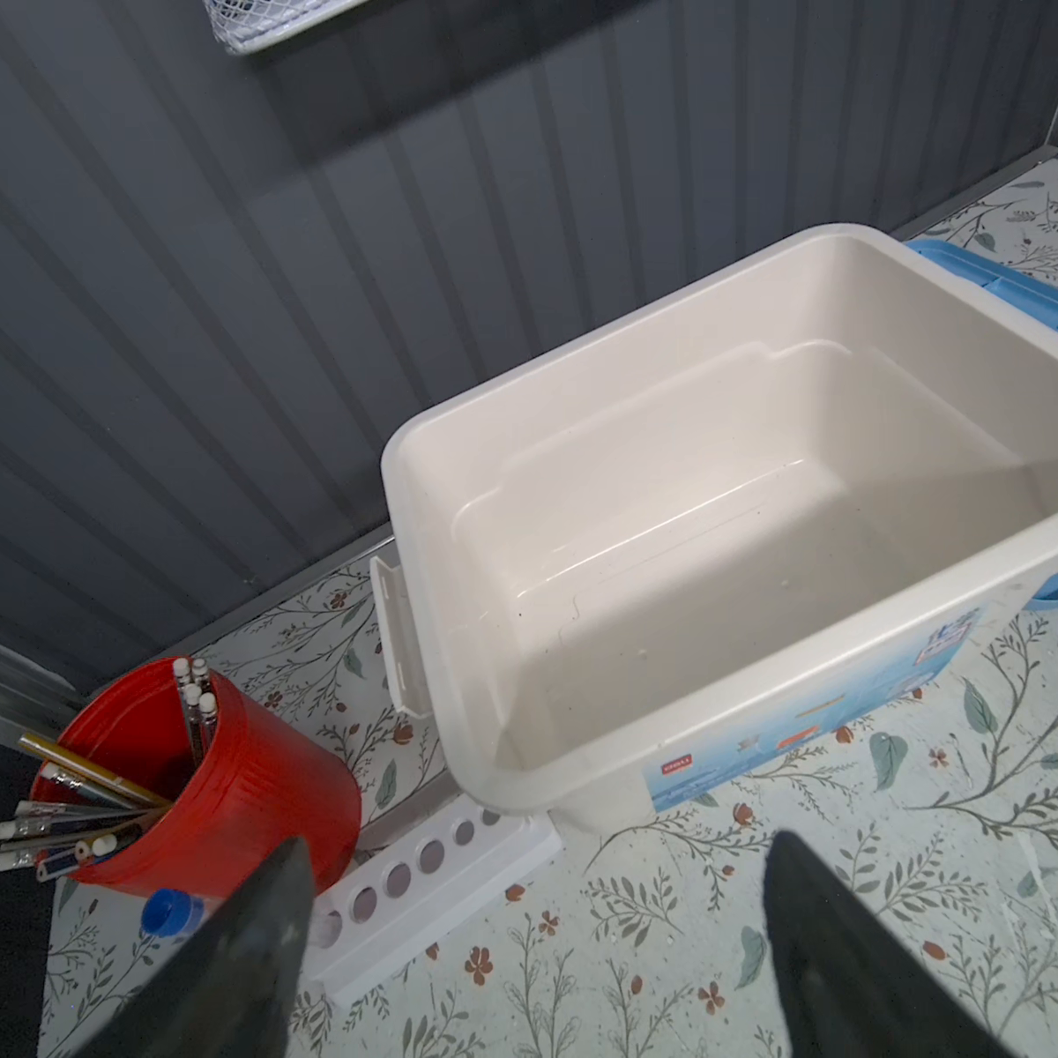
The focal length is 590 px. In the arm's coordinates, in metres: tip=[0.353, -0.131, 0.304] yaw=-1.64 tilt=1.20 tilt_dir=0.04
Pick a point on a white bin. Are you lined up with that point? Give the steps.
White bin: pixel (719, 519)
Going straight down, the gripper lands at: (690, 1015)
Gap right in the picture: about 0.077 m
Gap up in the picture: about 0.288 m
Picture right, in the arm's axes = (cos(yaw), sin(yaw)) = (cos(-1.64), sin(-1.64)) = (-0.069, -0.998)
Picture up, in the arm's axes = (-sin(yaw), cos(yaw)) = (0.998, -0.069)
Move = gap right * picture right + gap up * picture up = 0.077 * (-0.069, -0.998) + 0.288 * (0.998, -0.069) = (0.282, -0.097) m
New position = tip + move = (0.353, -0.131) + (0.282, -0.097) = (0.635, -0.228) m
Length of the move = sqrt(0.282^2 + (-0.097)^2) = 0.298 m
Lined up (within 0.02 m)? 0.298 >= 0.02, so no
